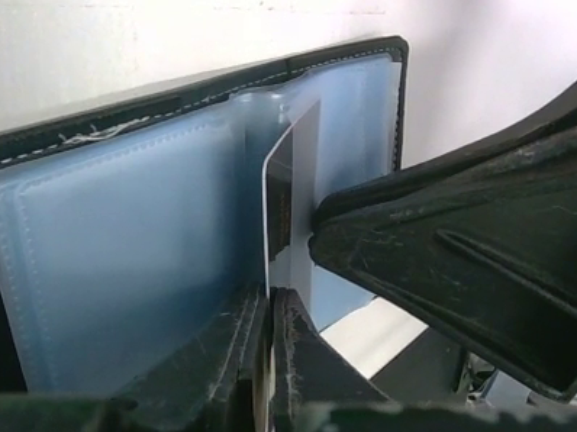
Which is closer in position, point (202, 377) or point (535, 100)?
point (202, 377)

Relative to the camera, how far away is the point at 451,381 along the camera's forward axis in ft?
1.28

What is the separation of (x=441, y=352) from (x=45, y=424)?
34.8 cm

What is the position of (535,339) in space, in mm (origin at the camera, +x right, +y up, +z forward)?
(68, -34, 155)

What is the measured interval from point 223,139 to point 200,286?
0.04 m

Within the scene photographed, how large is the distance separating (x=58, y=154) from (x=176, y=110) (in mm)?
29

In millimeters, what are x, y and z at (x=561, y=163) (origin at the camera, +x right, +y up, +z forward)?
(69, 13, 144)

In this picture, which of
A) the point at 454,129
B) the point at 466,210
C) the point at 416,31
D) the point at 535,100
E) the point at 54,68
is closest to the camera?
the point at 54,68

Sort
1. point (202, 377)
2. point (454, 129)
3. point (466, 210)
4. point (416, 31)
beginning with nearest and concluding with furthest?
point (202, 377), point (466, 210), point (416, 31), point (454, 129)

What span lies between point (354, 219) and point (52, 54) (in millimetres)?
87

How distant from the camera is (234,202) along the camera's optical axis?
0.14 metres

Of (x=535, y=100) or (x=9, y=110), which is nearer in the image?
(x=9, y=110)

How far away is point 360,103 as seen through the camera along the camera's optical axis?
0.18 metres

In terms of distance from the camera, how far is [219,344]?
0.10m

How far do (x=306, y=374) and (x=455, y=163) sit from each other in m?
0.10

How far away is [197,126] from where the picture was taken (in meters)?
0.13

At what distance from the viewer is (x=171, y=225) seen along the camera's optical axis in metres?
0.13

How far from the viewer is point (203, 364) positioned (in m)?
0.09

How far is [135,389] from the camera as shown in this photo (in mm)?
78

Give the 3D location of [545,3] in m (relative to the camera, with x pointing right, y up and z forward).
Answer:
(0.143, 0.118, 0.315)

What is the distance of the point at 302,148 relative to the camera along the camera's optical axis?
0.510ft

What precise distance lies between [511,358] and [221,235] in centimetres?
8.6

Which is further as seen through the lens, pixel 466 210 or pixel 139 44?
pixel 466 210
